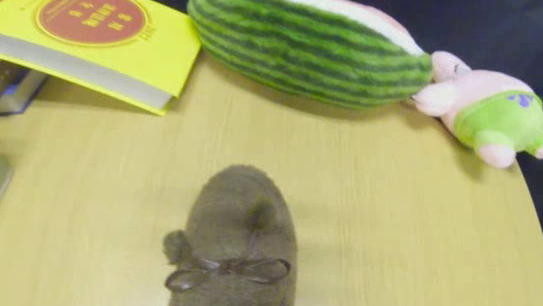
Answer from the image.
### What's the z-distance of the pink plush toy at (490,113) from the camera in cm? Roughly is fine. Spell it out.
Thirty-one centimetres

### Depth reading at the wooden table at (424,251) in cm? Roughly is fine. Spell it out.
Twenty-seven centimetres

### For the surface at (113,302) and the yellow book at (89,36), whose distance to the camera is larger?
The yellow book at (89,36)

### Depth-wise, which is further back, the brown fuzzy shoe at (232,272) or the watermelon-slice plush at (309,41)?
The watermelon-slice plush

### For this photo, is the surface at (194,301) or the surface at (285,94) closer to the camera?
The surface at (194,301)

